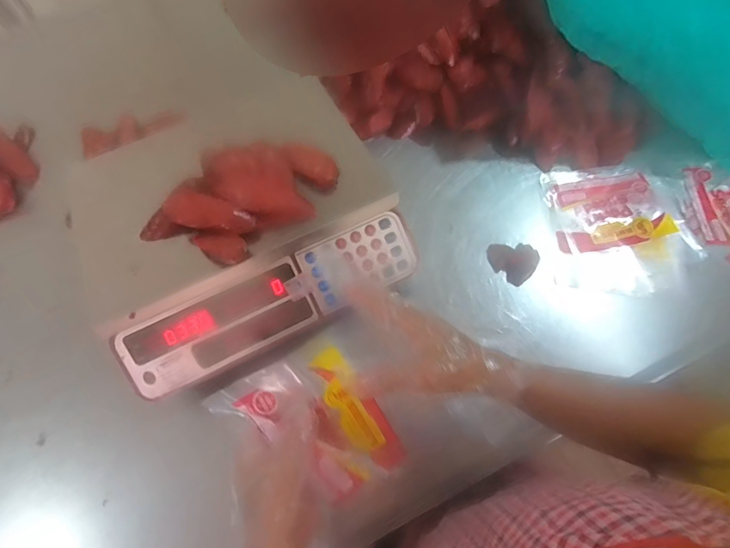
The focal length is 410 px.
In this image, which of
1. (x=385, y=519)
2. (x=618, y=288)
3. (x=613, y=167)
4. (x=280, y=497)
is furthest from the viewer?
(x=613, y=167)

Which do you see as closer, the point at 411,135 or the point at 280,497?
the point at 280,497

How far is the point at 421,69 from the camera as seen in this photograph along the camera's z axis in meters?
0.606

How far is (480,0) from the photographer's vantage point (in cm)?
55.8

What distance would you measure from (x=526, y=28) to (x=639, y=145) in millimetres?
254

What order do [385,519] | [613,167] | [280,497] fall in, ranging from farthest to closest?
[613,167]
[385,519]
[280,497]

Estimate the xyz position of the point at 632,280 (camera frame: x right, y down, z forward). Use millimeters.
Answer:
(345, 9, 527)

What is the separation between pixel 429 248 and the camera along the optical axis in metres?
0.583

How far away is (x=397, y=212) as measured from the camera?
490 mm

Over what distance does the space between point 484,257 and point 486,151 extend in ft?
0.630

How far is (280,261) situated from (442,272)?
225 mm

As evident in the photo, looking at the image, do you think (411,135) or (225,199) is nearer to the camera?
(225,199)

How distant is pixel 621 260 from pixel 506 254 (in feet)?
0.481

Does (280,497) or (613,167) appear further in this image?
(613,167)

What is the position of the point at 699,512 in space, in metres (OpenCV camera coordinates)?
(0.183, 0.130, 0.223)

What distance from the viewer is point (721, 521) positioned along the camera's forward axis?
0.212 metres

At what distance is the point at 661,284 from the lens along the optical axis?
1.724 ft

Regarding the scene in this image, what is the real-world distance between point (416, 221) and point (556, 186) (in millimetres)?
210

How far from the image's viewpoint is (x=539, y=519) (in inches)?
10.17

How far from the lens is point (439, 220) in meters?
0.594

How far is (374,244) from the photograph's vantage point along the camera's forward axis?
493 millimetres

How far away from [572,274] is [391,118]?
0.360 meters

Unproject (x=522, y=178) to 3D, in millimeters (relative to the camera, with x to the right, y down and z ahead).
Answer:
(236, -142, 616)
